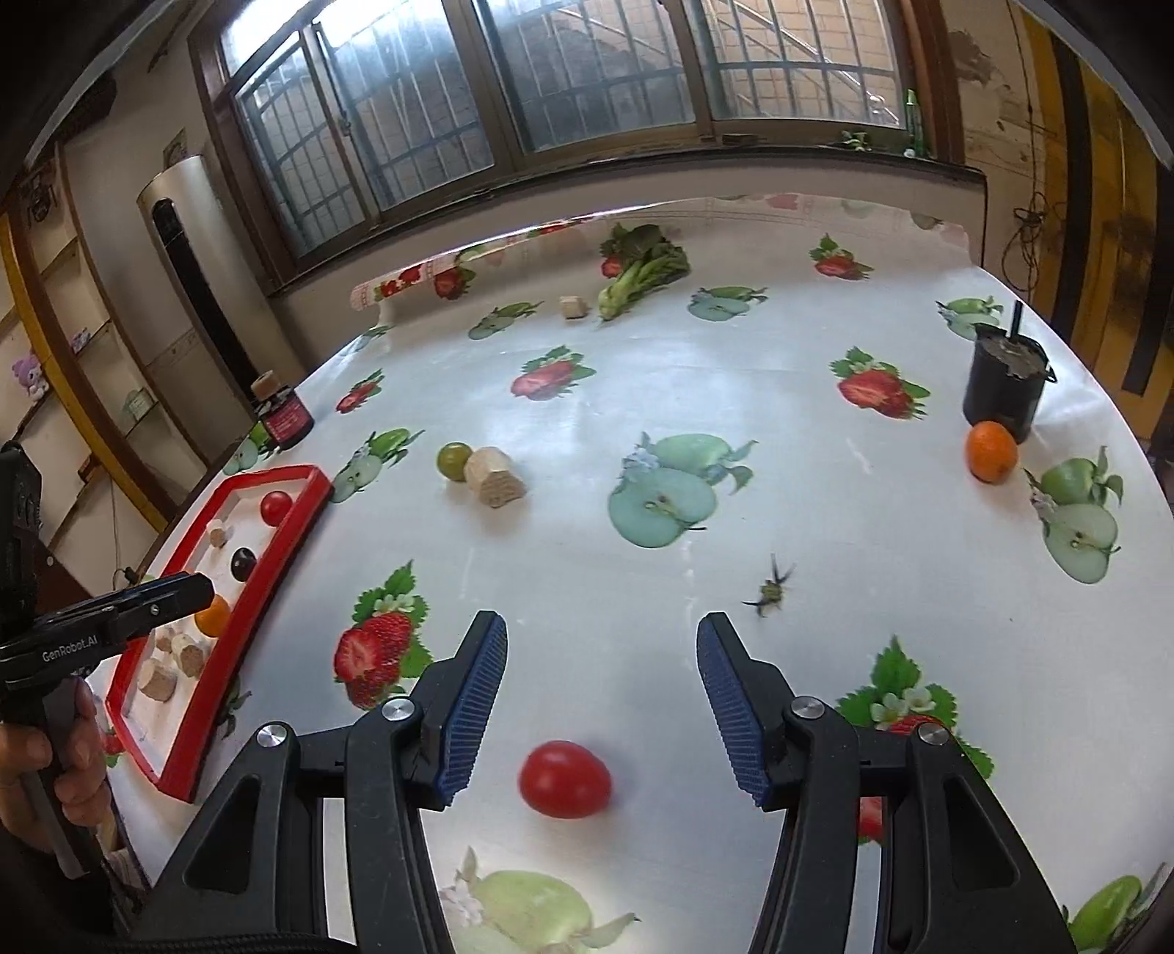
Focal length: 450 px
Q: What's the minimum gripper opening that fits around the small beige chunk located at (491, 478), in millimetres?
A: 27
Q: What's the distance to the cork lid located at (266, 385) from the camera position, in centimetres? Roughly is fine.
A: 39
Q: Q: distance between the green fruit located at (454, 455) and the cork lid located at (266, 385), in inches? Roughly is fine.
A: 12
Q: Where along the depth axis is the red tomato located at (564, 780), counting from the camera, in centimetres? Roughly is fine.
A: 14
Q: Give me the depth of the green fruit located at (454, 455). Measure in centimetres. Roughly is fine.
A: 29
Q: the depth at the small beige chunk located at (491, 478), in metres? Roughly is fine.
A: 0.26
